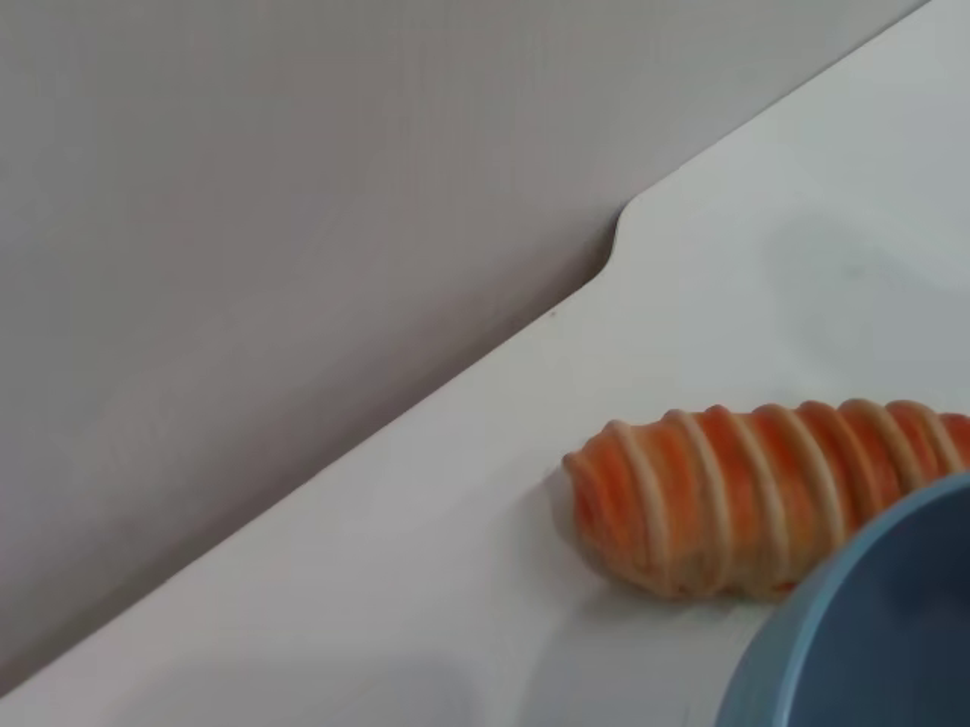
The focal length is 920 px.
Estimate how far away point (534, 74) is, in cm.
33.2
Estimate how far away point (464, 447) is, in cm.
34.1
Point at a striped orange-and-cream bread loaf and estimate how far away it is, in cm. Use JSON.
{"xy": [716, 500], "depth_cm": 28.5}
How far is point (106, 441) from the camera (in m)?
0.282
